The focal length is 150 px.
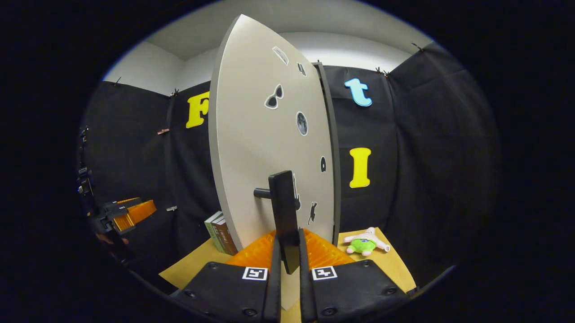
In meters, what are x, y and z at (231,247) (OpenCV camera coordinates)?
(-0.285, 0.468, 0.568)

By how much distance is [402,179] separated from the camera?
854mm

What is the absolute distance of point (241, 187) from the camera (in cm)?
12.9

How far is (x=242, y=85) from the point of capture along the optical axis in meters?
0.129

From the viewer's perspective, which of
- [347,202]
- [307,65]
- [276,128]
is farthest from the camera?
[347,202]

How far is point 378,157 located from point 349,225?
0.649m

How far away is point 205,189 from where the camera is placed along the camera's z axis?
2.653ft

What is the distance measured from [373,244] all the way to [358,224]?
519 millimetres

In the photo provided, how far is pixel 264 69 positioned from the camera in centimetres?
15.8

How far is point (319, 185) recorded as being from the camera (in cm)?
31.0

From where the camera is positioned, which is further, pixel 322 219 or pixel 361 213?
pixel 361 213

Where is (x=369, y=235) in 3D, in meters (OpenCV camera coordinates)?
(0.438, 0.430, 0.597)

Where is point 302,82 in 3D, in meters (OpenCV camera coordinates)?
(0.031, -0.203, 0.265)

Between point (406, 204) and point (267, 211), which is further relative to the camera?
point (406, 204)

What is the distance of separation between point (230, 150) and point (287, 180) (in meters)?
0.061

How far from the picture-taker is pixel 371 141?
888 millimetres

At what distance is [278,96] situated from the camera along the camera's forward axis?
187mm

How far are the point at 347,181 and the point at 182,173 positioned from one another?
113.4 centimetres

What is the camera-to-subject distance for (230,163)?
11.9cm

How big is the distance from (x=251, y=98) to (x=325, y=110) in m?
0.295

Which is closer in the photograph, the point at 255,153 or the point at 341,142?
the point at 255,153

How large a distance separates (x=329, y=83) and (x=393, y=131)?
628 mm

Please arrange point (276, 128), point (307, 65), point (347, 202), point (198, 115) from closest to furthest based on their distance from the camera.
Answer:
point (276, 128)
point (307, 65)
point (198, 115)
point (347, 202)
